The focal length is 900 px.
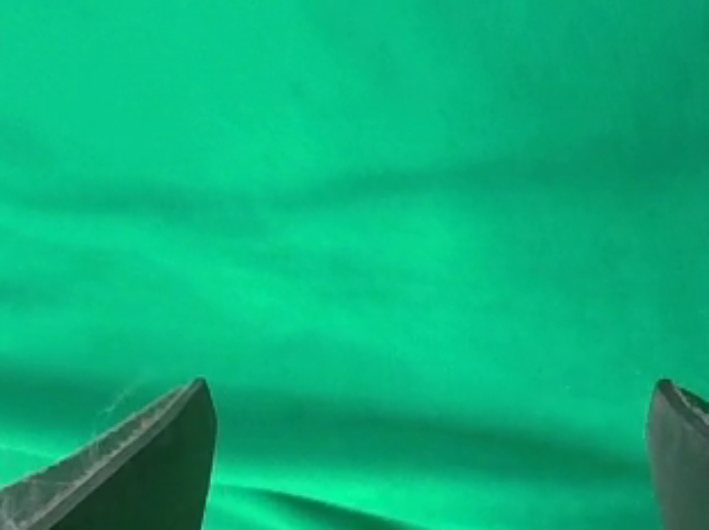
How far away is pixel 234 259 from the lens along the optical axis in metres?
0.240

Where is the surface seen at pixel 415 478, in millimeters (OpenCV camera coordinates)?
(16, 54, 226)

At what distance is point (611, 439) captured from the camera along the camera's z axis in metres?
0.196

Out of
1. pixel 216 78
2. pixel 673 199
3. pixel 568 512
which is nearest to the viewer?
pixel 673 199

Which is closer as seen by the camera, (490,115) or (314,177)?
(490,115)

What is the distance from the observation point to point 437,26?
195 mm

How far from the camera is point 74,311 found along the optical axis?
0.903 feet

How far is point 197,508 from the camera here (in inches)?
5.61

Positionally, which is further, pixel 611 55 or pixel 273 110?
pixel 273 110

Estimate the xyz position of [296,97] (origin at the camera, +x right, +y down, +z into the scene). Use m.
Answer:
(-0.014, -0.040, 0.218)

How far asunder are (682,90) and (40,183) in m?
0.186

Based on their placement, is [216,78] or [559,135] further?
[216,78]

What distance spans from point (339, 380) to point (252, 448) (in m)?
0.039

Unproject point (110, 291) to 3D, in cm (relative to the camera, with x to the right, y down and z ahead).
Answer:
(-7.0, 0.8, 26.6)

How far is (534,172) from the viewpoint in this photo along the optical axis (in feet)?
0.627

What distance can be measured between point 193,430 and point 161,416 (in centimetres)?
1.1

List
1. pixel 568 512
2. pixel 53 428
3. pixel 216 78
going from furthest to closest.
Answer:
pixel 53 428, pixel 216 78, pixel 568 512

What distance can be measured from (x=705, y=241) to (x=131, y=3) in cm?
15.6

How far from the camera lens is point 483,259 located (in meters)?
0.202

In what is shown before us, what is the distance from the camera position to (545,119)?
187 millimetres

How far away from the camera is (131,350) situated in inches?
10.49

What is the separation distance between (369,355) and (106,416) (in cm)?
9.8

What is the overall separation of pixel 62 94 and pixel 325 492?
13.2 cm
